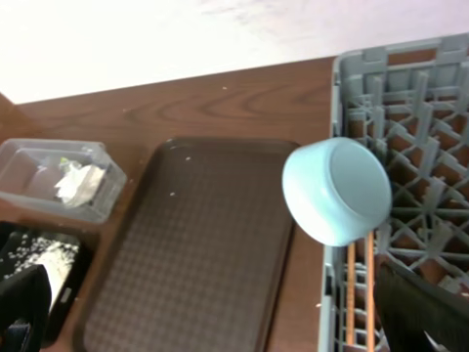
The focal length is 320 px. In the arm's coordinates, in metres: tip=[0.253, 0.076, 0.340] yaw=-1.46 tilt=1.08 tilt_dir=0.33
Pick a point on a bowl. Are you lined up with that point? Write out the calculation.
Bowl: at (337, 189)
Spot straight below the gripper: below the image
Gap right in the image ≈ 0.047 m
Gap up in the image ≈ 0.135 m
Image right, in the arm's axes = (cos(yaw), sin(yaw)) = (cos(-1.46), sin(-1.46)) = (0.111, -0.994)
Image up, in the arm's axes = (-sin(yaw), cos(yaw)) = (0.994, 0.111)
Move = gap right × image right + gap up × image up = 0.047 × (0.111, -0.994) + 0.135 × (0.994, 0.111) = (0.139, -0.032) m
Goal = tip + move = (0.253, 0.076) + (0.139, -0.032) = (0.392, 0.044) m
Length of the move = √(0.139² + (-0.032)²) = 0.143 m
Lined up (within 0.02 m)? 0.143 ≥ 0.02, so no
